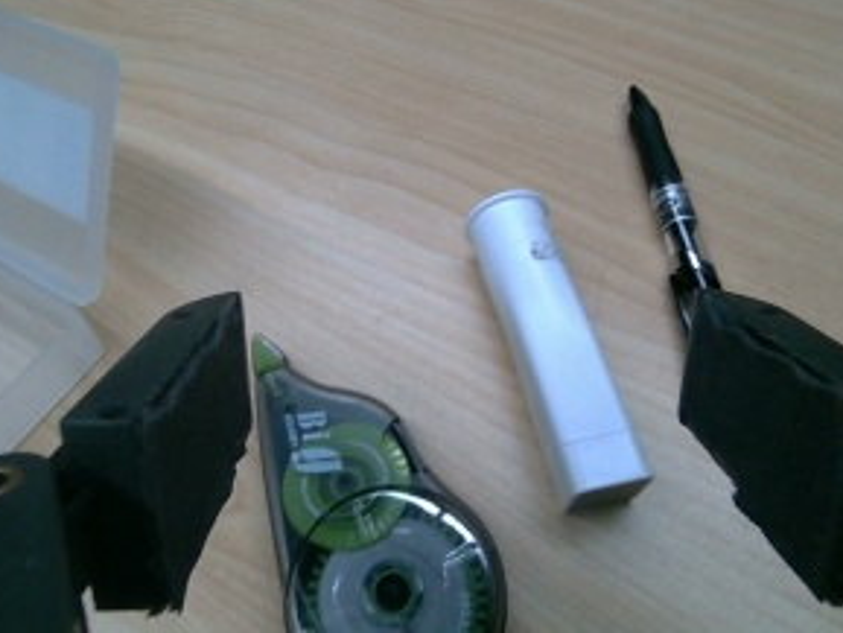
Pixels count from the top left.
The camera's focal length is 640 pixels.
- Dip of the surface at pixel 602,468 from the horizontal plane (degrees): 3 degrees
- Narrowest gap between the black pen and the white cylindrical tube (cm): 3.7 centimetres
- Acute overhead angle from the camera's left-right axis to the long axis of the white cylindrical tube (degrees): 79 degrees
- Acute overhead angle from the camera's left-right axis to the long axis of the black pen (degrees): 88 degrees
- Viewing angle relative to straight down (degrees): 33 degrees
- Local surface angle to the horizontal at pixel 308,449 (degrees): 1 degree
